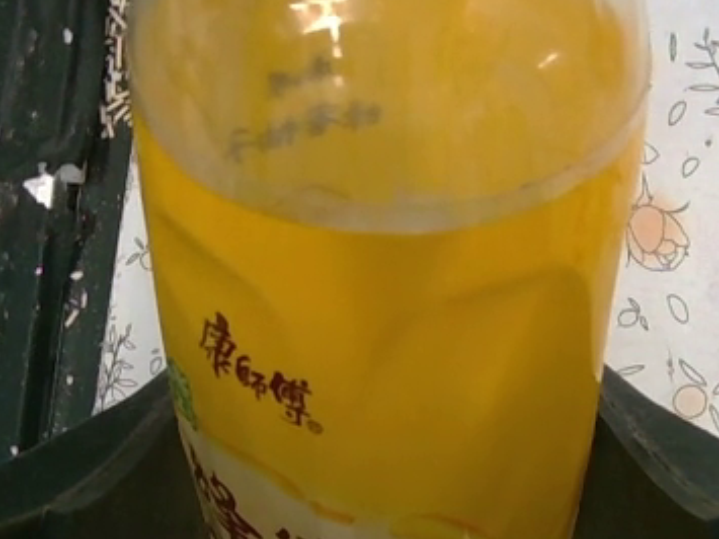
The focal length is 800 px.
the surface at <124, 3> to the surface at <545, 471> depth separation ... 16 centimeters
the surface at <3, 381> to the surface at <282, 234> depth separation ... 18 centimeters
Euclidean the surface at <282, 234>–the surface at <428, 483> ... 3 centimeters
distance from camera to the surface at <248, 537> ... 10 centimeters
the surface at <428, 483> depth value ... 8 centimeters
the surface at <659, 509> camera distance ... 8 centimeters
